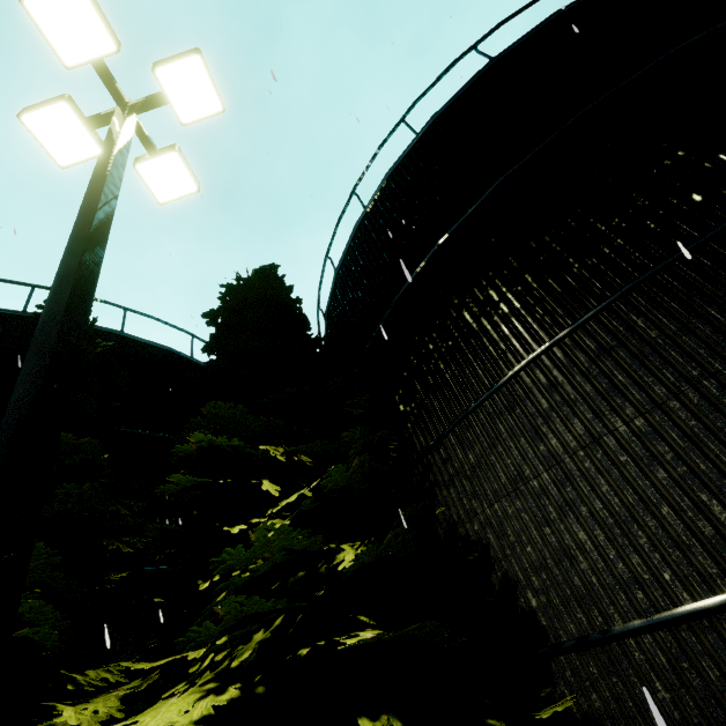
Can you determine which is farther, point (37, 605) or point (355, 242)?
point (355, 242)

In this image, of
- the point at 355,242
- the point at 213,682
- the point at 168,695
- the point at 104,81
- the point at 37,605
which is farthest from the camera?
the point at 355,242

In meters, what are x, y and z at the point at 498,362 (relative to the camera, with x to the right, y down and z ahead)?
(2.10, 0.00, 5.72)

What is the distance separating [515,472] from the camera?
521cm

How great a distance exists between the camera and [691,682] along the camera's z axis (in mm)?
3482

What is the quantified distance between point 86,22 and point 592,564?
28.0 ft

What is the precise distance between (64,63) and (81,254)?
3.60 meters

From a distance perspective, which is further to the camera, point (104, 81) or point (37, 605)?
point (104, 81)

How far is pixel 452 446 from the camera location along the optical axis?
6240mm

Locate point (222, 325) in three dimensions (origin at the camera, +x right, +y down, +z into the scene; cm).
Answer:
(-297, -79, 784)

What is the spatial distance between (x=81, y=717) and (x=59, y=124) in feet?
22.2

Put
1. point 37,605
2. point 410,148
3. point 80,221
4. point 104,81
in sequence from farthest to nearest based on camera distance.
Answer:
point 410,148 → point 104,81 → point 37,605 → point 80,221

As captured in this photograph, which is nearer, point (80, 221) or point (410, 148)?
point (80, 221)

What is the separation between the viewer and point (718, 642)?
3390mm

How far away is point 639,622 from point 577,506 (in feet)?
3.89

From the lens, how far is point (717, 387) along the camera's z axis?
3842 mm

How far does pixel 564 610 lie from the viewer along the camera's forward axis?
4.42 metres

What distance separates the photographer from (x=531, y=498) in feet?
16.3

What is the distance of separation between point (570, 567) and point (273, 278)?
839 cm

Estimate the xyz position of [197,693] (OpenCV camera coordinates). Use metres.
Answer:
(-1.65, 3.29, 3.67)

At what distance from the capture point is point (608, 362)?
4609 millimetres

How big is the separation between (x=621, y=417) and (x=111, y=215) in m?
5.76

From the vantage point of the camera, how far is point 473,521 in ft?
18.8
